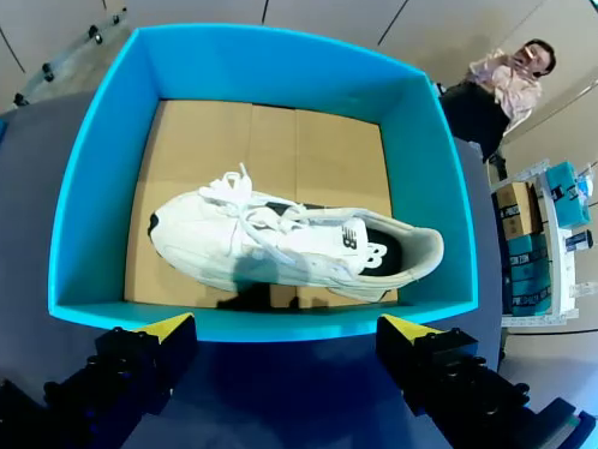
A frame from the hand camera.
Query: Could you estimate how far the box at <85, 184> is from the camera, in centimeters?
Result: 15.5 cm
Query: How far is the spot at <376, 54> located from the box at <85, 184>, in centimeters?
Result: 34.1 cm
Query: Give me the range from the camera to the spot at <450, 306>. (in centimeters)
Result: 19.0 cm
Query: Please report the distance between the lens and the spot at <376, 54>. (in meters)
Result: 0.252 m
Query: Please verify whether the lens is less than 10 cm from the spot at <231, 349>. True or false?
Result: false
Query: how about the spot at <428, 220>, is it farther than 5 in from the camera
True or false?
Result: true
